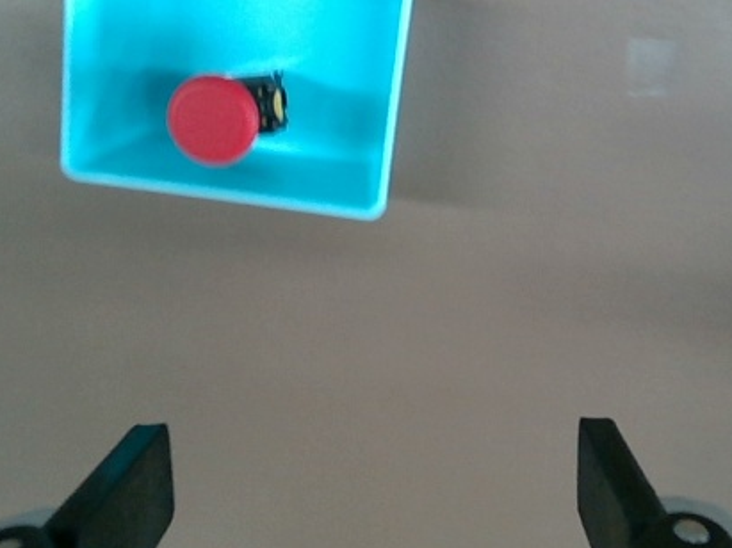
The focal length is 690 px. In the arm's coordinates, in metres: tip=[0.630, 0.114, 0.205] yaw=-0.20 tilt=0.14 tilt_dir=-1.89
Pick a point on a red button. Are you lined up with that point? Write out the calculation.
Red button: pixel (212, 111)
Going straight down, the gripper lands at: (410, 199)
Offset right in the picture ≈ -0.078 m
Offset up in the picture ≈ 0.060 m
Picture right, in the arm's axes = (cos(yaw), sin(yaw)) = (cos(-0.20), sin(-0.20)) = (0.980, -0.199)
Picture up, in the arm's axes = (-sin(yaw), cos(yaw)) = (0.199, 0.980)
Move = offset right × picture right + offset up × picture up = -0.078 × (0.980, -0.199) + 0.060 × (0.199, 0.980) = (-0.064, 0.074) m
Goal = tip + move = (0.630, 0.114) + (-0.064, 0.074) = (0.566, 0.188) m
Distance to move = √((-0.064)² + 0.074²) = 0.098 m
Lined up (within 0.02 m)? 0.098 ≥ 0.02, so no
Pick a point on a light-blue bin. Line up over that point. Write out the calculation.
Light-blue bin: pixel (164, 9)
Going straight down, the gripper lands at: (410, 199)
Offset right in the picture ≈ -0.124 m
Offset up in the picture ≈ 0.102 m
Picture right, in the arm's axes = (cos(yaw), sin(yaw)) = (cos(-0.20), sin(-0.20)) = (0.980, -0.199)
Picture up, in the arm's axes = (-sin(yaw), cos(yaw)) = (0.199, 0.980)
Move = offset right × picture right + offset up × picture up = -0.124 × (0.980, -0.199) + 0.102 × (0.199, 0.980) = (-0.101, 0.125) m
Goal = tip + move = (0.630, 0.114) + (-0.101, 0.125) = (0.529, 0.239) m
Distance to move = √((-0.101)² + 0.125²) = 0.161 m
Already lined up (within 0.02 m)? 0.161 ≥ 0.02, so no
